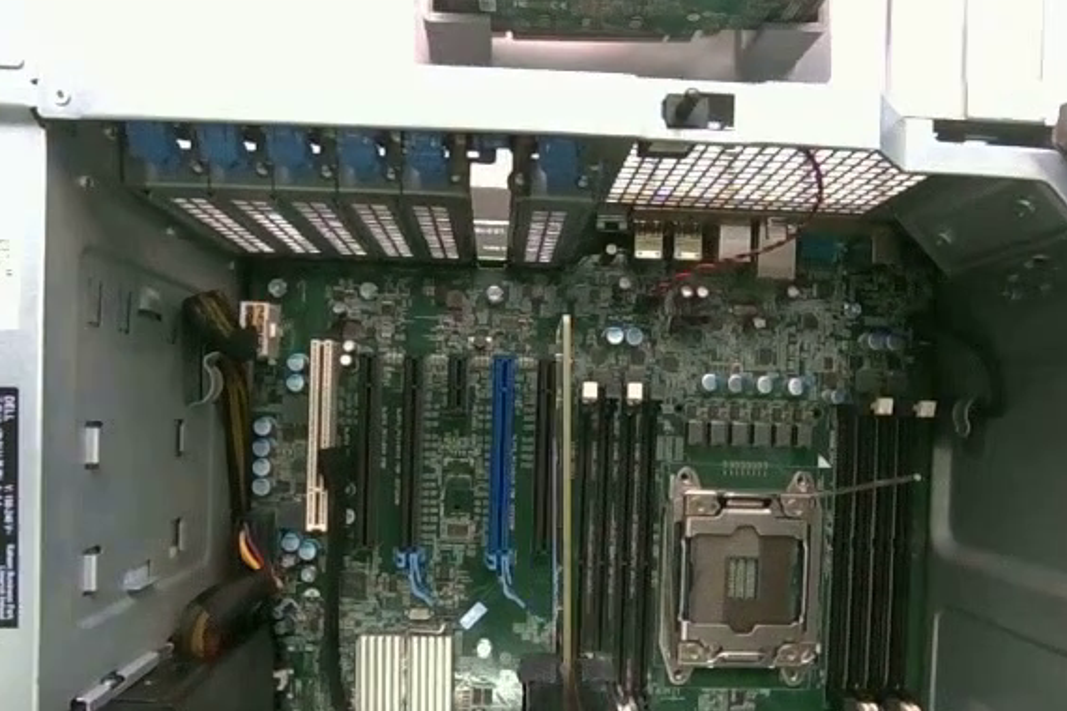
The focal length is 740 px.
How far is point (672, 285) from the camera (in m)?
0.345
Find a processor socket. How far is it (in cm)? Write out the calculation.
Position in the image: (740, 595)
Opposite edges: (739, 666), (743, 492)
Apparent size = √((743 - 739)² + (666 - 492)²) = 174 px
Physical size ≈ 8.2 cm
Distance from the camera = focal length × physical size / apparent size = 740 × 8.2 / 174 = 34.9 cm
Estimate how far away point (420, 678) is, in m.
0.340
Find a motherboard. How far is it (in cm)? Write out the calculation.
Position in the image: (628, 457)
Opposite edges: (255, 497), (923, 505)
Apparent size = √((923 - 255)² + (505 - 497)²) = 668 px
Physical size ≈ 31.8 cm
Distance from the camera = focal length × physical size / apparent size = 740 × 31.8 / 668 = 35.2 cm
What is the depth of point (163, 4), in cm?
35.0
